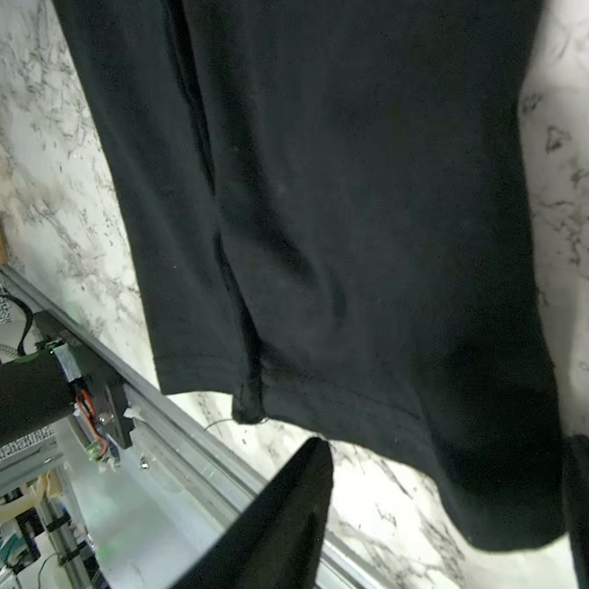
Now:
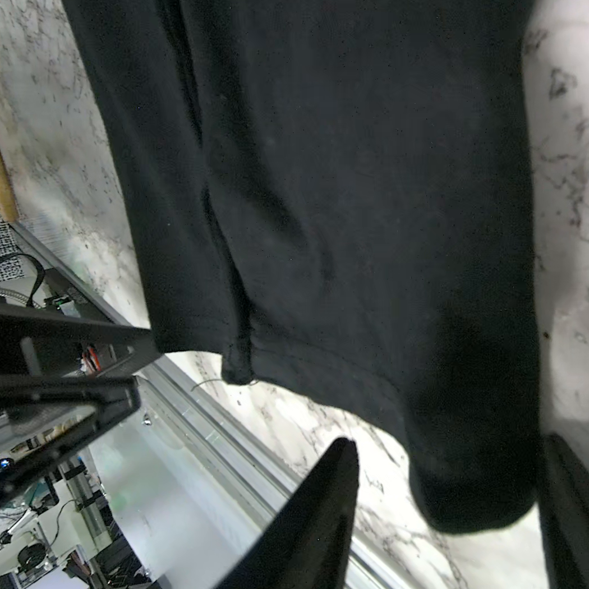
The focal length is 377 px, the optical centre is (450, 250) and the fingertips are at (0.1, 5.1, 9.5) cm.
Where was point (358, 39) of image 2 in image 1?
[367, 100]
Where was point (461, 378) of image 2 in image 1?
[479, 405]
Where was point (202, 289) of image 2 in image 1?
[211, 329]
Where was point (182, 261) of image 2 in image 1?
[189, 302]
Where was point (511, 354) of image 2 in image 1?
[526, 378]
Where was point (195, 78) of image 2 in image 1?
[208, 131]
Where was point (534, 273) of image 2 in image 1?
[539, 307]
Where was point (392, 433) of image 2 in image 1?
[409, 464]
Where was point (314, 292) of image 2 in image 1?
[326, 330]
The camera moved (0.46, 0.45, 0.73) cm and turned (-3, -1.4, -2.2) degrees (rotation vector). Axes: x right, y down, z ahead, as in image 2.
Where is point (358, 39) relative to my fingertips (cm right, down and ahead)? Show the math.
Match in image 1: (367, 100)
Lens distortion: small
With the camera's turn undone = (367, 100) rotated by (3, 1.4, 2.2) degrees = (381, 74)
Shift in y = 74 - 39 = 35 px
Pixels from centre = 74 - 250 = -176 px
Depth = (focal length × move down - pixels from centre × move ahead) / shift = (377 × 0.45 - (-176) × 0.73) / 35 = (169.65 - (-128.48)) / 35 = 298.13 / 35 = 8.5 cm
Right of the camera ≈ -2.1 cm
Down from the camera ≈ -4.4 cm
Offset = (right, down, depth) - fingertips = (-2.1, -4.4, 8.5) - (0.1, 5.1, 9.5) = (-2.2, -9.5, -1.0) cm
Between the fingers? no
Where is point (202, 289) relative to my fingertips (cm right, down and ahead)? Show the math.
Match in image 1: (211, 329)
Lens distortion: small
With the camera's turn undone = (211, 329) rotated by (3, 1.4, 2.2) degrees = (223, 299)
Shift in x = 223 - 202 = 21 px
Pixels from centre = 223 - 450 = -227 px
Depth = (focal length × move right - pixels from centre × move ahead) / shift = (377 × 0.46 - (-227) × 0.73) / 21 = (173.42 - (-165.71)) / 21 = 339.13 / 21 = 16.1 cm
Right of the camera = (x - centre x) × depth / focal length = (202 - 450) × 16.1 / 377 = -10.6 cm
Down from the camera = (y - centre y) × depth / focal length = (289 - 250) × 16.1 / 377 = 1.7 cm
Offset = (right, down, depth) - fingertips = (-10.6, 1.7, 16.1) - (0.1, 5.1, 9.5) = (-10.7, -3.4, 6.6) cm
Between the fingers? no
